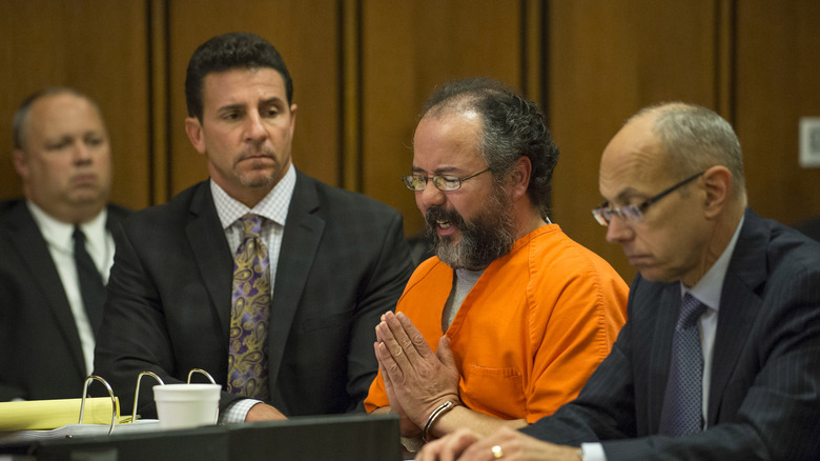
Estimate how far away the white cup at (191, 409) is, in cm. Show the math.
Edge pixels: (154, 400), (220, 398)
Actual size ≈ 11.6 cm
Apparent size = √((220 − 154)² + (400 − 398)²) = 66 px
Focal length ≈ 3900 px
Depth = focal length × actual size ÷ apparent size = 3900 × 11.6 ÷ 66 = 685.5 cm
